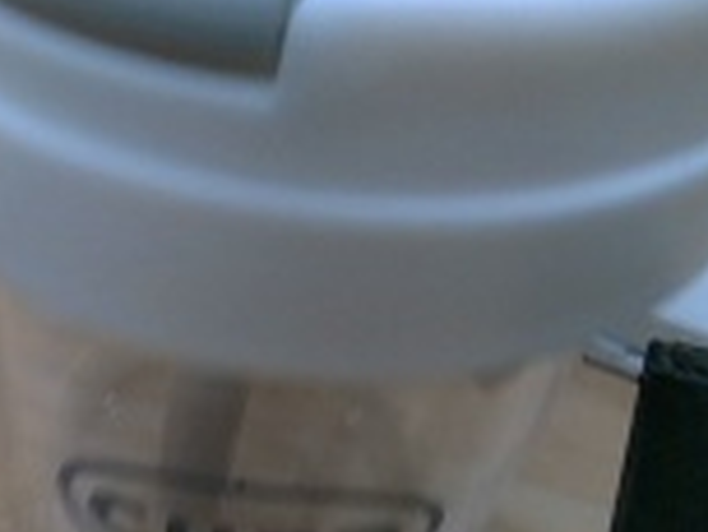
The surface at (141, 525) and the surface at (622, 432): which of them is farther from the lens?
the surface at (622, 432)
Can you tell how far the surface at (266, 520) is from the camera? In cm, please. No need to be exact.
10 centimetres
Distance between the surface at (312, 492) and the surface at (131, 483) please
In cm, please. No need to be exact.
2 centimetres
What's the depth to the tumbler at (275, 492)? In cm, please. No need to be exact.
10 centimetres
